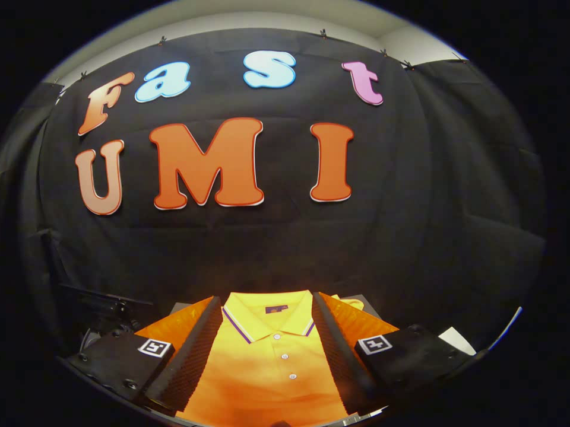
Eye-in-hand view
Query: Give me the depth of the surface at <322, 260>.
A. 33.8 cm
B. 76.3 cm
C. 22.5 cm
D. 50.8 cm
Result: B. 76.3 cm
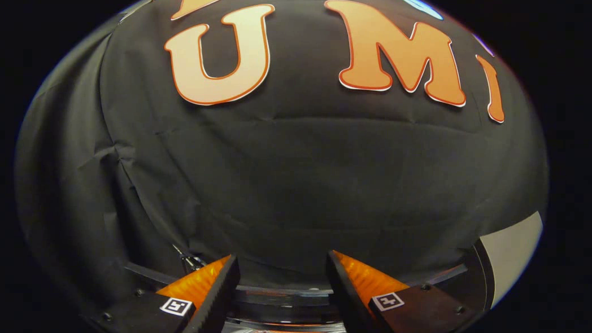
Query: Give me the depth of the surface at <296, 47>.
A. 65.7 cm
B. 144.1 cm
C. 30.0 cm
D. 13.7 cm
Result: C. 30.0 cm
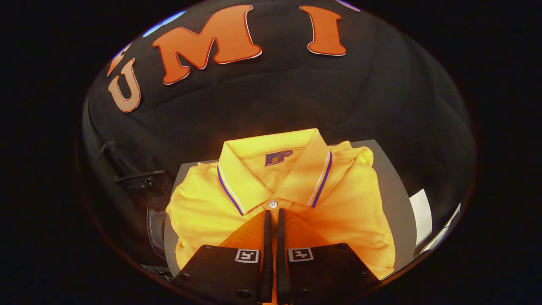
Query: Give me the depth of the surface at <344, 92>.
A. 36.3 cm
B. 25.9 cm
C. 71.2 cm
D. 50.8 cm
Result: D. 50.8 cm
